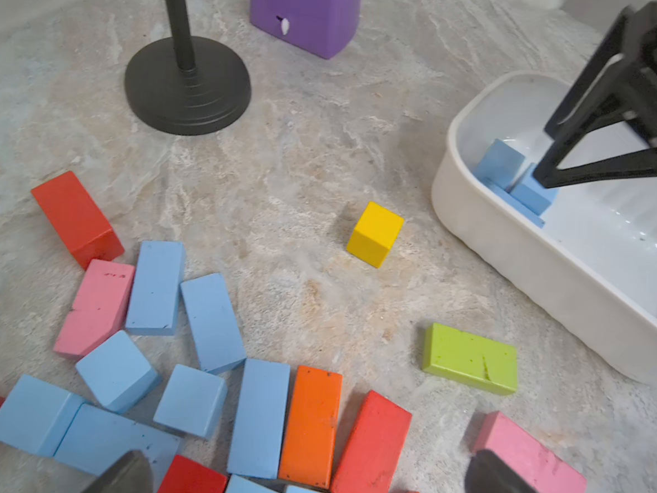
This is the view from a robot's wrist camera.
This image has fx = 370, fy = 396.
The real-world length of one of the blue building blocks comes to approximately 0.059 m.
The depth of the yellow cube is 0.263 m.
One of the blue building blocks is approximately 0.027 m in width.
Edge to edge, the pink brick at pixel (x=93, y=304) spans 0.031 m.
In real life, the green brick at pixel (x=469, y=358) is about 0.063 m long.
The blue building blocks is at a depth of 0.233 m.
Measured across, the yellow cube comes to 0.029 m.
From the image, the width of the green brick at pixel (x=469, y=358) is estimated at 0.031 m.
